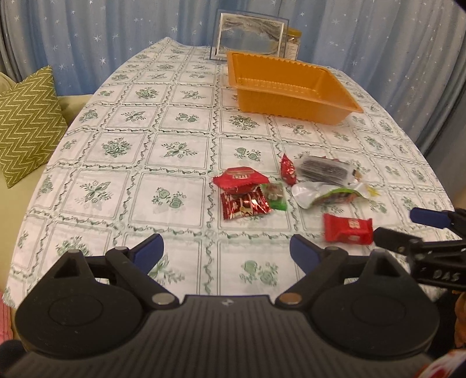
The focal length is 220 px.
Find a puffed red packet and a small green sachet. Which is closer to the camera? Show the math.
Puffed red packet: at (241, 179), depth ≈ 22.5 cm
Small green sachet: at (275, 195), depth ≈ 25.4 cm
Compare the depths: 22.5 < 25.4
Answer: puffed red packet
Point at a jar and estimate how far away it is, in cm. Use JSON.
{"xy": [292, 45], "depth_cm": 57.6}
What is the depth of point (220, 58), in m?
0.557
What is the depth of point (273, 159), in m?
0.316
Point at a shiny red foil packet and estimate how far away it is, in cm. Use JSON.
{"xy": [244, 206], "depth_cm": 24.2}
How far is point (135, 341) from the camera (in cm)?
4.0
